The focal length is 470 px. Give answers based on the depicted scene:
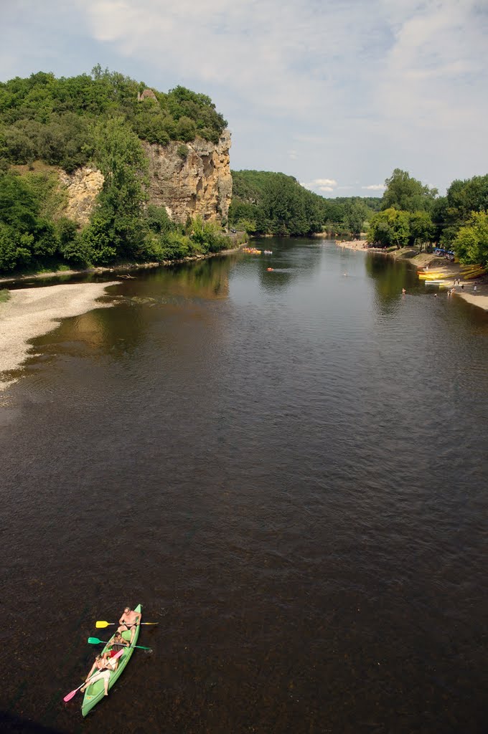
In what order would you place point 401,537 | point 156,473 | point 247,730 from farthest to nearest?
point 156,473 → point 401,537 → point 247,730

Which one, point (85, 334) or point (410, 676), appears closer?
point (410, 676)

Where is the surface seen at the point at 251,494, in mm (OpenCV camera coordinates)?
(300, 5092, 18594)

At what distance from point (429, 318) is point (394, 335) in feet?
28.7

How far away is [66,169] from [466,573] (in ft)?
251

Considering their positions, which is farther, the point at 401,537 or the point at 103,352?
the point at 103,352

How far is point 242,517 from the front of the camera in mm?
17328

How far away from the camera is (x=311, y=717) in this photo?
428 inches

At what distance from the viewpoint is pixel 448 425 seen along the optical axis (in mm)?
24578

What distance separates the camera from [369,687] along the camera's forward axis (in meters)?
11.6

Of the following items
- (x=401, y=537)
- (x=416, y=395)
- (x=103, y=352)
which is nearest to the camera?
(x=401, y=537)

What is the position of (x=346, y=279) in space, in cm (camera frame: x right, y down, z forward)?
(1633, -1404, 7469)

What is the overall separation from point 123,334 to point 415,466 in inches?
1038

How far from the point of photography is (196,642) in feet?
41.4

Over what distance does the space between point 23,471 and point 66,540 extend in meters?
5.02

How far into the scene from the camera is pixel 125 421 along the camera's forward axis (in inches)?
948

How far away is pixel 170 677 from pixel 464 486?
1378 cm

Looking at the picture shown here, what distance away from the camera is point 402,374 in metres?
31.7

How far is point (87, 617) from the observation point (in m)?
13.2

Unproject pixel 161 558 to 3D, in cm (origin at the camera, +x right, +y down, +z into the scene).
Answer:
(-271, 633, 1542)

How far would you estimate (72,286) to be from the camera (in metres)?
57.8

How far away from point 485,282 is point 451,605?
203ft

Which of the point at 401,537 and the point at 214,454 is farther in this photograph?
the point at 214,454
